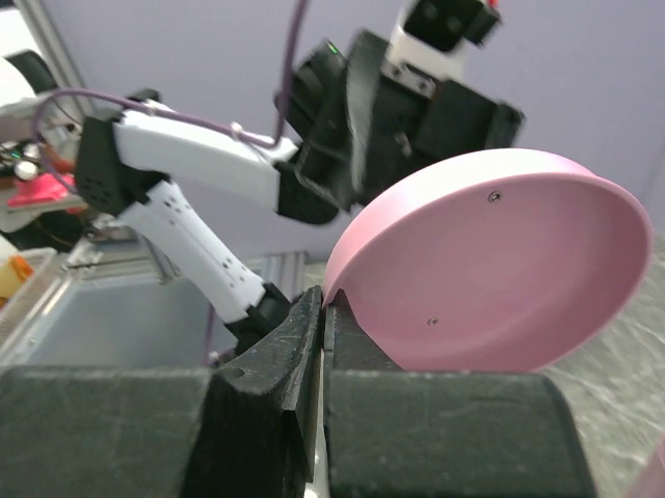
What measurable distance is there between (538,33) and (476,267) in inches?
26.06

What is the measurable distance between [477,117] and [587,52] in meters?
0.560

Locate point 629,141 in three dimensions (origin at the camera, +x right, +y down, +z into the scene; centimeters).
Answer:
(55.0, -20.1, 77.0)

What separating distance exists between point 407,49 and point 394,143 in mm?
62

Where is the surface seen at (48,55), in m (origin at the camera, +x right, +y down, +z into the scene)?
(-0.439, -0.288, 0.609)

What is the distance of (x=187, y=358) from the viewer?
0.699 meters

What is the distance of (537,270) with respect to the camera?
0.520 feet

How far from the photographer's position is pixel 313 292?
5.53 inches

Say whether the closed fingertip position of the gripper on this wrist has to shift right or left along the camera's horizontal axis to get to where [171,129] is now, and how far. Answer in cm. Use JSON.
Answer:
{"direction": "left", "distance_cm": 16.4}

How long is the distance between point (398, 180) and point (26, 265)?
117.2 centimetres

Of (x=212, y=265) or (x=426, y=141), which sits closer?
(x=426, y=141)

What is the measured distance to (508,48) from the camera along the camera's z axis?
2.171 ft

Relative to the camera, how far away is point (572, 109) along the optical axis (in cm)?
72.7

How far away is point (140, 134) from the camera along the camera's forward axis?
15.99 inches

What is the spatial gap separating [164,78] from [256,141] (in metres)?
0.373

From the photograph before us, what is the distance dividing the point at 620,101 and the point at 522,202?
2.549ft

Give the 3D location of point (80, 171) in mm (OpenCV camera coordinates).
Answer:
(-282, -82, 440)

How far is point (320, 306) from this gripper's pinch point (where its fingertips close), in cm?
2.4

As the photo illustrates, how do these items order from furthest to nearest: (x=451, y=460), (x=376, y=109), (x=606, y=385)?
(x=606, y=385) > (x=376, y=109) > (x=451, y=460)

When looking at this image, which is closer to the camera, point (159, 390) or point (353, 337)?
point (159, 390)

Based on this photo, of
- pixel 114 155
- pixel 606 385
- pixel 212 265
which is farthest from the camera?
pixel 606 385

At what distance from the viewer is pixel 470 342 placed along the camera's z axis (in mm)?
179

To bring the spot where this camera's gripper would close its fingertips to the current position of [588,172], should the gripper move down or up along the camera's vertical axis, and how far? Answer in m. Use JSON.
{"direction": "up", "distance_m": 0.039}

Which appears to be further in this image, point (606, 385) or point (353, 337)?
point (606, 385)

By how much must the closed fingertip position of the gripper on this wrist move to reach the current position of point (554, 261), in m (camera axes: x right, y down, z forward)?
(0.087, -0.013, 0.006)

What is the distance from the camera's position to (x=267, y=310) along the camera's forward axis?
22.08 inches

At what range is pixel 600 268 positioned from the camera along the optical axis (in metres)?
0.148
